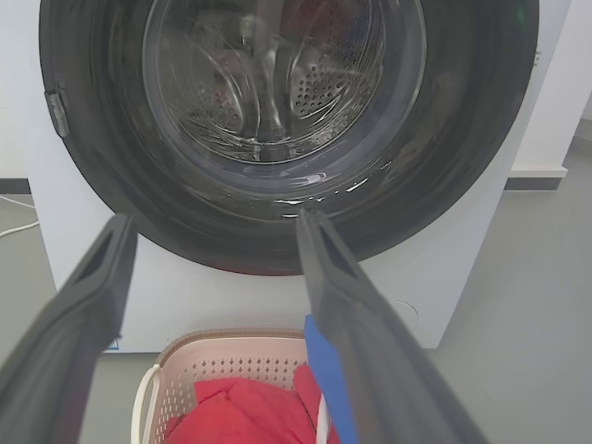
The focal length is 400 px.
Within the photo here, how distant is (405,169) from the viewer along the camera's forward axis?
48.8 centimetres

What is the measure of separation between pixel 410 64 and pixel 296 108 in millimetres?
139

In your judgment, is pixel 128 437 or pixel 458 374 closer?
pixel 128 437

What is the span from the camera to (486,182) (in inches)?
21.75

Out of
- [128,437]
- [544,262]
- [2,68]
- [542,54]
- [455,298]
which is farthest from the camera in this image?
[544,262]

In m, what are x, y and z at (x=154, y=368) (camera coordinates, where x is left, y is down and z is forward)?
(0.172, 0.179, 0.482)

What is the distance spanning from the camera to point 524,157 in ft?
4.129

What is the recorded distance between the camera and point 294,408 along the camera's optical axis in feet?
1.769

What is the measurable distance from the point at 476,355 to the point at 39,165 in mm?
769

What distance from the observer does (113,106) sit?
40.0 cm

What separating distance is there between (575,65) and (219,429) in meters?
1.242

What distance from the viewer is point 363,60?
0.474 m

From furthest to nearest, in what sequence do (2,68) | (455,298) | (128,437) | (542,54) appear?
(455,298), (128,437), (542,54), (2,68)

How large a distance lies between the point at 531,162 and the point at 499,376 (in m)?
0.778

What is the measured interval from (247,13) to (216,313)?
421 millimetres

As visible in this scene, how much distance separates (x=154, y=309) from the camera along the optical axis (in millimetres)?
594

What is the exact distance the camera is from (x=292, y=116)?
0.512m

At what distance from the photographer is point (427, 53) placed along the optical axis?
0.433 metres

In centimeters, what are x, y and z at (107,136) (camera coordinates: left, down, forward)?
(20.4, -9.2, 40.9)

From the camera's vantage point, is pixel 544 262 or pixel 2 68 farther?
pixel 544 262

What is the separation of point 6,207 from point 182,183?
2.784 ft

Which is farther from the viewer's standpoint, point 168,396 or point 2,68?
point 168,396

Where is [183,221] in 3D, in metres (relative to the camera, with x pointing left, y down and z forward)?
(0.136, 0.000, 0.476)
